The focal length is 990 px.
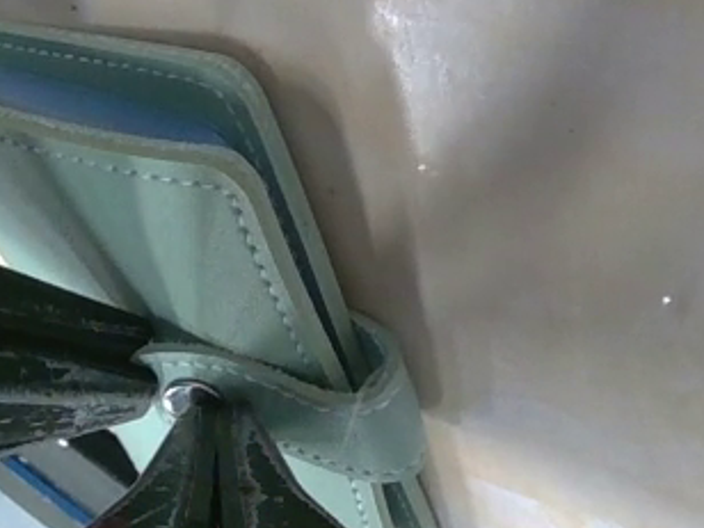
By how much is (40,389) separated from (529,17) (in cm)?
7.5

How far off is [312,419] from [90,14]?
0.062 metres

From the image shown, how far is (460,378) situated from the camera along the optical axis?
0.136 meters

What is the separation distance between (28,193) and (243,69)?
39 millimetres

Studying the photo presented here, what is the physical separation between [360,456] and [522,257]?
0.154 ft

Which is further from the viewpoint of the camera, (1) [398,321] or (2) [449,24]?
(1) [398,321]

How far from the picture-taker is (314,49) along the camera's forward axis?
0.106 m

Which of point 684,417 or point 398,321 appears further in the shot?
point 398,321

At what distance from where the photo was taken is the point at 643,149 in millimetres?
90

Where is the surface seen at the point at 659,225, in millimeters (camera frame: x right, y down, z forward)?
(28, -4, 95)

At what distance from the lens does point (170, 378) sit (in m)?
0.144

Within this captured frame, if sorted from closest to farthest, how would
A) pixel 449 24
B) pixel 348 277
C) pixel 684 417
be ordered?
pixel 449 24 → pixel 684 417 → pixel 348 277

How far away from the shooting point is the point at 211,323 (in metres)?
0.135

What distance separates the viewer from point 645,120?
0.288 ft

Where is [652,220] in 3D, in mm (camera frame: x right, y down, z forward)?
(28, -4, 96)

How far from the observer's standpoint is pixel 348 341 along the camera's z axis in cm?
13.5

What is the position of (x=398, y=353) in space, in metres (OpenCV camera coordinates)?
(0.006, 0.012, 0.135)

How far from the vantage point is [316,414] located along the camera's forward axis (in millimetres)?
135

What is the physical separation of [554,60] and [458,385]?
60mm

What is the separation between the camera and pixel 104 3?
4.84 inches

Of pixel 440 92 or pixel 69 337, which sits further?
pixel 69 337

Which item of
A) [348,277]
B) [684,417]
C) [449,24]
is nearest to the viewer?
[449,24]
